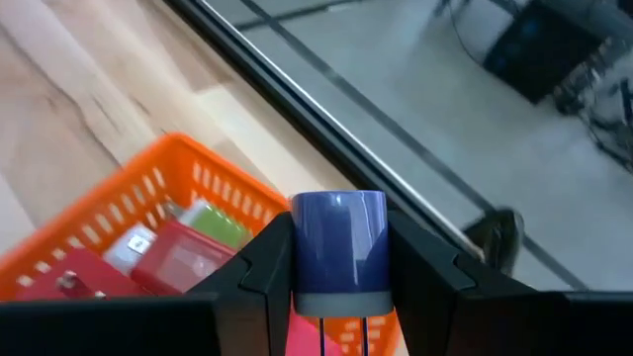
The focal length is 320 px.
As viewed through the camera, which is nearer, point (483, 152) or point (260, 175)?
point (260, 175)

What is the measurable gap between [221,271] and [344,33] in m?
2.171

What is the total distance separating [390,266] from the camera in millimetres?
91

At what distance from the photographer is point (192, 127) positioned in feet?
0.838

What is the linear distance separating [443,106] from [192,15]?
5.825ft

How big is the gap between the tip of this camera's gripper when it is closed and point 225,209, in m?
0.099

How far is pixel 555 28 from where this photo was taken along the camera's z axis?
189.6cm

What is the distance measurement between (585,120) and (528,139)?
0.726 m

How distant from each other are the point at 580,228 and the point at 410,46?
4.686ft

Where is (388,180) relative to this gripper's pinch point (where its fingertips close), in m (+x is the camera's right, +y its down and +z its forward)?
(0.047, -0.016, 0.151)

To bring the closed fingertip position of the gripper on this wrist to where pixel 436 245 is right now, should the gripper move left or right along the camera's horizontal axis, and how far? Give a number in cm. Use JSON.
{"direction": "right", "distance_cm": 1.9}

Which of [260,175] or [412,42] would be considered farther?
[412,42]

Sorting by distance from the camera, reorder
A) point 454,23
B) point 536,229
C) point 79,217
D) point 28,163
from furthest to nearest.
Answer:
point 454,23 → point 536,229 → point 28,163 → point 79,217

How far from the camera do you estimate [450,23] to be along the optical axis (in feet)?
8.258

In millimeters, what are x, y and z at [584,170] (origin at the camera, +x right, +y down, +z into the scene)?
(1568, -39, 1866)

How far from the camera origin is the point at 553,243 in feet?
4.790

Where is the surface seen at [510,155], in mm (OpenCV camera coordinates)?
(1065, -118, 1752)

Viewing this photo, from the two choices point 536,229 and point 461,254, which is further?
point 536,229

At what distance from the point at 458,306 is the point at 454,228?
0.690ft

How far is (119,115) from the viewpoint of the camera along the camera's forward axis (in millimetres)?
244

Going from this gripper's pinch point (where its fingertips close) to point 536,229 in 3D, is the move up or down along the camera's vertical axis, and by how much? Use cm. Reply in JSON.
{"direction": "down", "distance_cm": 22.5}

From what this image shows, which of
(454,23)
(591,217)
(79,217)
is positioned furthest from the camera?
(454,23)

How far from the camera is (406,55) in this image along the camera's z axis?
6.770 ft

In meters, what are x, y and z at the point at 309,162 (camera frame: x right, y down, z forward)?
(-0.006, -0.012, 0.267)

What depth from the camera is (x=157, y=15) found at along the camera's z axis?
1.053 ft

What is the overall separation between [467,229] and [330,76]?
157.5 centimetres

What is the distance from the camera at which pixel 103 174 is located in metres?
0.215
